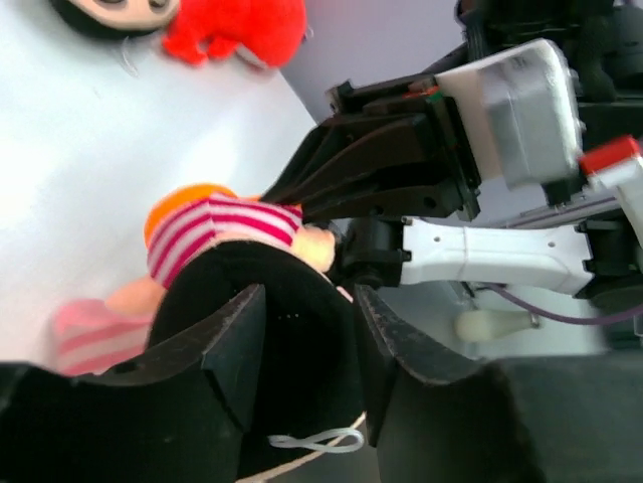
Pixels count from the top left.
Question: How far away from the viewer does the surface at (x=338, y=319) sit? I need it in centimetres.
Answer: 16.9 centimeters or so.

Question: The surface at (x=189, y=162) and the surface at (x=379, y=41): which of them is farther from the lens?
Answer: Farther: the surface at (x=379, y=41)

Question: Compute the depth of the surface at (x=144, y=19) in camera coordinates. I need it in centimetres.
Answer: Around 36.2 centimeters.

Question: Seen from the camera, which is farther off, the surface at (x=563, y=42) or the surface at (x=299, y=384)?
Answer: The surface at (x=563, y=42) is the farther one.

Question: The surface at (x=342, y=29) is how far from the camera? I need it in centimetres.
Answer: The camera is 60.0 centimeters from the surface at (x=342, y=29).

